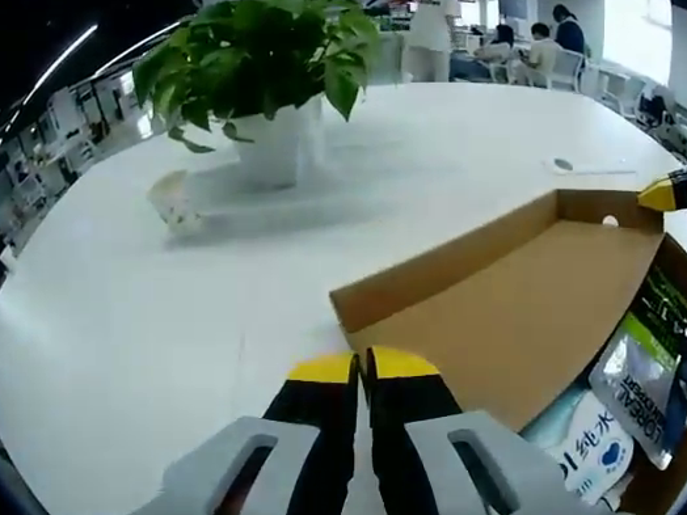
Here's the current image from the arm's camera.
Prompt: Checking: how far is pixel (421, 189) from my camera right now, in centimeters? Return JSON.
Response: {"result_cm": 35.9}

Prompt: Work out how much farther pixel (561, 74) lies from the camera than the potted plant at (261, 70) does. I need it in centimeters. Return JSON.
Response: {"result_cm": 152.6}

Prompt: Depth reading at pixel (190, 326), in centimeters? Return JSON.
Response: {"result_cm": 25.8}

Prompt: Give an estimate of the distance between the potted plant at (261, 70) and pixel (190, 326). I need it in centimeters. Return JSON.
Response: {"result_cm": 28.9}

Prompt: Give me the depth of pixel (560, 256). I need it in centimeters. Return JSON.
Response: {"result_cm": 19.8}

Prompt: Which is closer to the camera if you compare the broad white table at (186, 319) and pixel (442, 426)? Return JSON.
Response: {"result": "pixel (442, 426)"}

